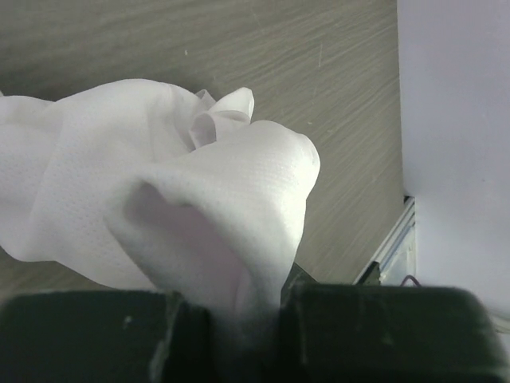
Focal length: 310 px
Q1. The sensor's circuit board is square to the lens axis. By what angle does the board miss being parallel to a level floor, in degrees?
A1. 47 degrees

